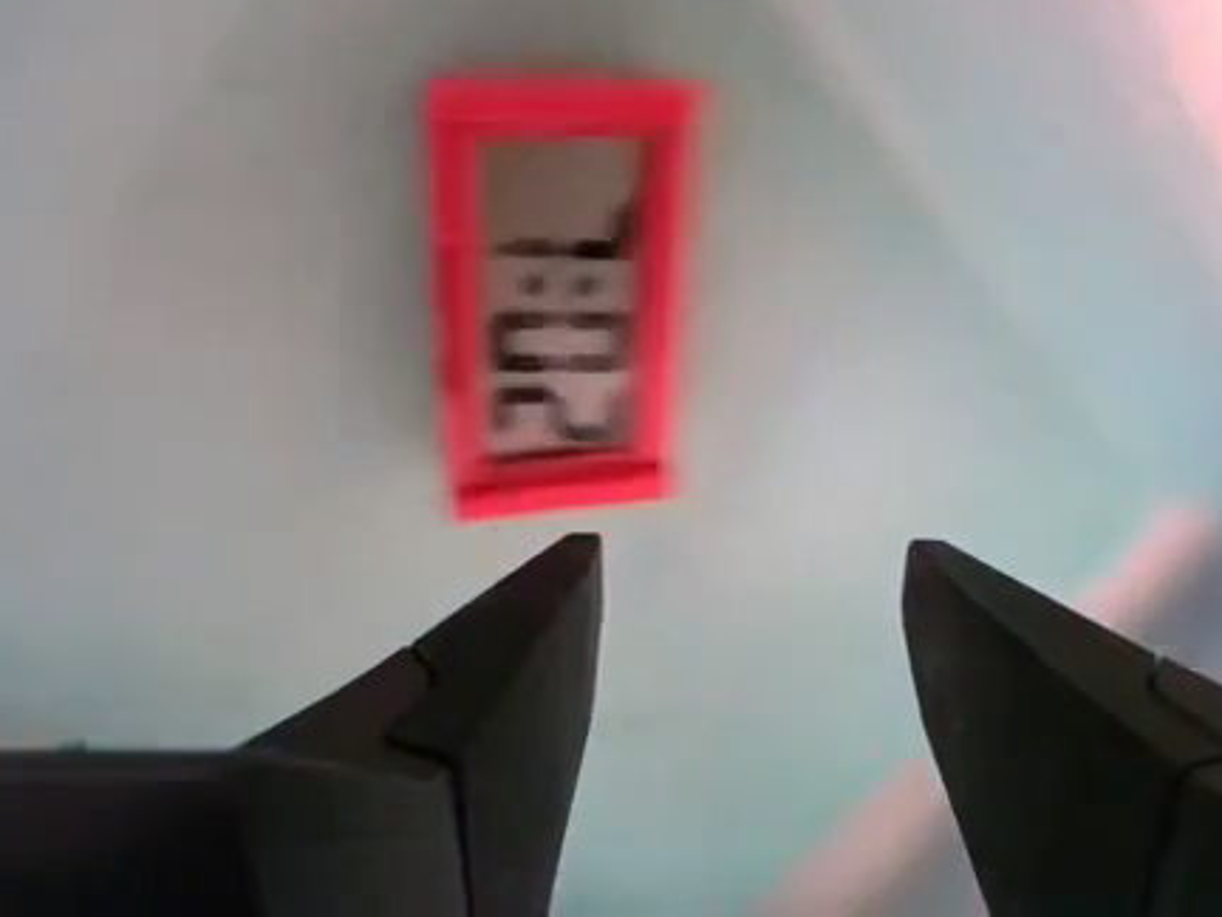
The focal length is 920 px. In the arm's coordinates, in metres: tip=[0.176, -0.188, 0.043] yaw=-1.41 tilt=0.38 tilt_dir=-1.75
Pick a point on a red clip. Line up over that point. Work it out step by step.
Red clip: pixel (564, 292)
Spot straight below the gripper: (637, 430)
Error right in the image ≈ -0.010 m
Error up in the image ≈ 0.024 m
Image right, in the arm's axes = (cos(yaw), sin(yaw)) = (cos(-1.41), sin(-1.41)) = (0.160, -0.987)
Image up, in the arm's axes = (-sin(yaw), cos(yaw)) = (0.987, 0.160)
Move = error right · image right + error up · image up = -0.010 · (0.160, -0.987) + 0.024 · (0.987, 0.160) = (0.022, 0.014) m
Target = tip + move = (0.176, -0.188) + (0.022, 0.014) = (0.198, -0.174) m
Length of the move = √(0.022² + 0.014²) = 0.026 m
Lined up already (within 0.02 m)? 0.026 ≥ 0.02, so no
